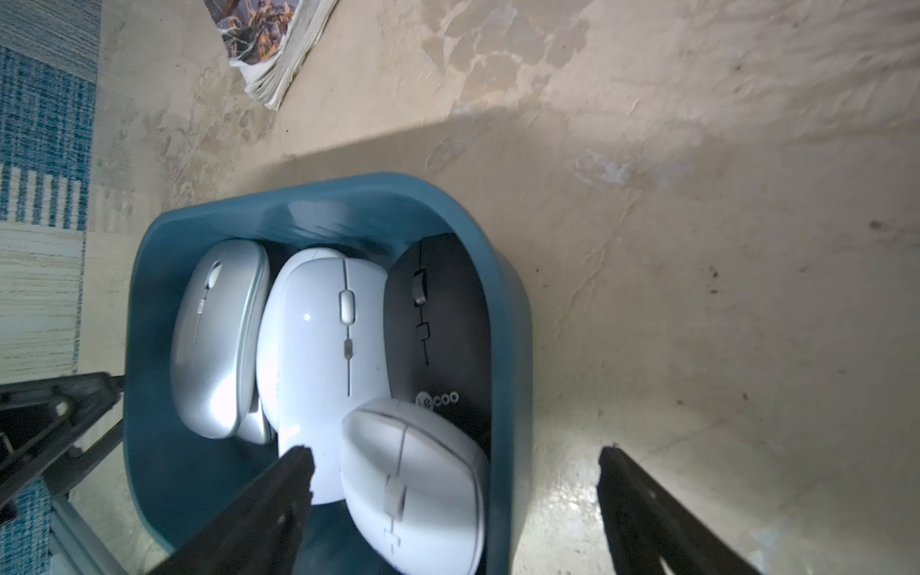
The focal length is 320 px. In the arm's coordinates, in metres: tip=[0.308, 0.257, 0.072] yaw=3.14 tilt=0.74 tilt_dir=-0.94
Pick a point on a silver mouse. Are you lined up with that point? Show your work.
Silver mouse: at (219, 339)
Going straight down, the gripper lands at: (520, 417)
Offset right in the image ≈ -0.141 m
Offset up in the image ≈ 0.031 m
Image right, in the arm's axes = (cos(yaw), sin(yaw)) = (cos(3.14), sin(3.14)) = (-1.000, 0.002)
Image up, in the arm's axes = (-sin(yaw), cos(yaw)) = (-0.002, -1.000)
Move = offset right × image right + offset up × image up = -0.141 × (-1.000, 0.002) + 0.031 × (-0.002, -1.000) = (0.141, -0.031) m
Target = tip + move = (0.308, 0.257) + (0.141, -0.031) = (0.449, 0.226) m
Length of the move = √(0.141² + (-0.031)²) = 0.144 m
Lined up (within 0.02 m)? 0.144 ≥ 0.02, so no
